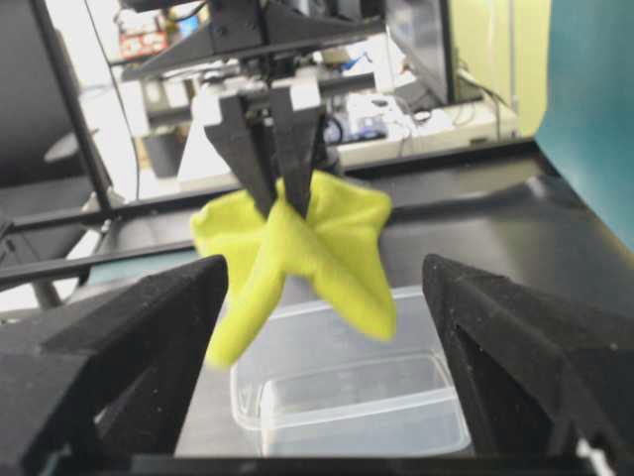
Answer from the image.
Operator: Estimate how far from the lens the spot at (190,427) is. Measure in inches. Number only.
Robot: 23.0
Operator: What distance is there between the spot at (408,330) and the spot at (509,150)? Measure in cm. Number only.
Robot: 46.6
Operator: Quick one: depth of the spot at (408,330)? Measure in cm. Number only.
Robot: 59.9
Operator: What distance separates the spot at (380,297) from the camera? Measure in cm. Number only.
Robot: 32.5
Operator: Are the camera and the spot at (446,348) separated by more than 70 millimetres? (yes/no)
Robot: Yes
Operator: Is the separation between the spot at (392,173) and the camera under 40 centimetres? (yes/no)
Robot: No
